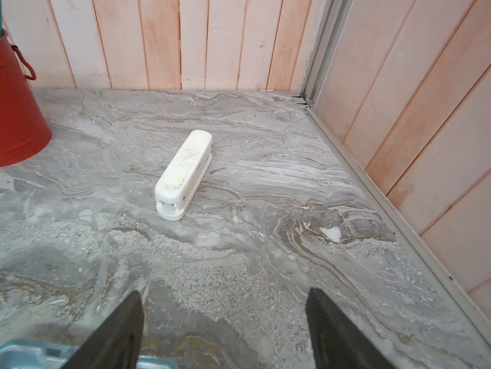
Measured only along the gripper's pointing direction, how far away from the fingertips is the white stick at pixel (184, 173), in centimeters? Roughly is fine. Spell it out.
fifteen centimetres
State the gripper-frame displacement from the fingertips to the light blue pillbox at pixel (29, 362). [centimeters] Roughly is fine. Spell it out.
thirteen centimetres to the left; eight centimetres down; two centimetres forward
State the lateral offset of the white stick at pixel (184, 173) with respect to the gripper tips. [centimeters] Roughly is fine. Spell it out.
five centimetres to the left
